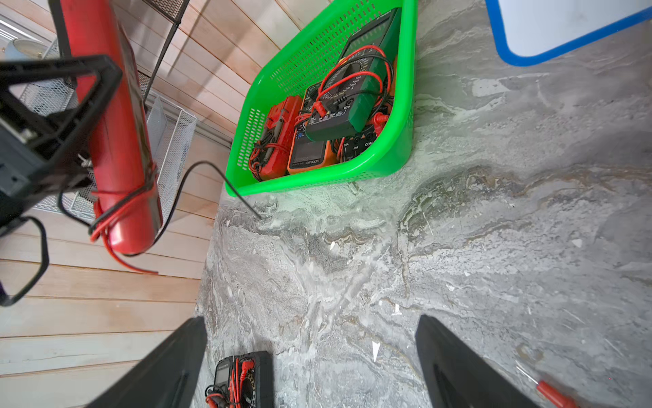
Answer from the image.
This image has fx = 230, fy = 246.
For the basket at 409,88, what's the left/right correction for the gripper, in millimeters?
Right 87 millimeters.

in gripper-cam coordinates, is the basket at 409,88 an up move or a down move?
Up.

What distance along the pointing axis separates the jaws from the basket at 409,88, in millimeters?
167 millimeters.

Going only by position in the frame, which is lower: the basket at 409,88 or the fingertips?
The fingertips.

